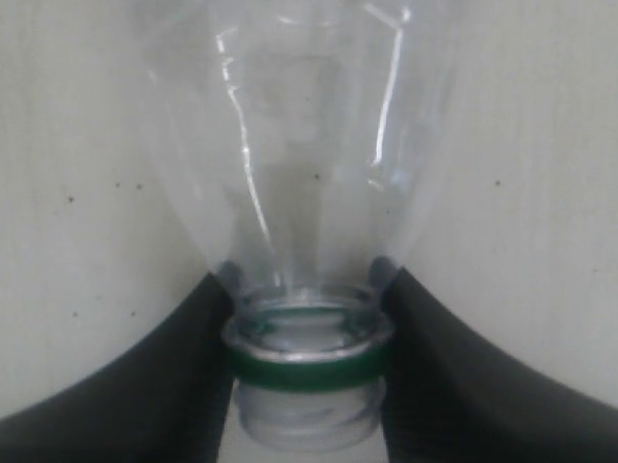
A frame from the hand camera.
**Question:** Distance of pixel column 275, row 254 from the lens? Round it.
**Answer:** I'd say 0.13 m.

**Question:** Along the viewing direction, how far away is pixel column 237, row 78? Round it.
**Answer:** Approximately 0.13 m.

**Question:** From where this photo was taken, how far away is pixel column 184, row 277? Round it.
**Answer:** It's 0.13 m away.

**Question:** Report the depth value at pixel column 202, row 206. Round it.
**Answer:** Pixel column 202, row 206 sits about 0.13 m away.

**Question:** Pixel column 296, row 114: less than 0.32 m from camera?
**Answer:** yes

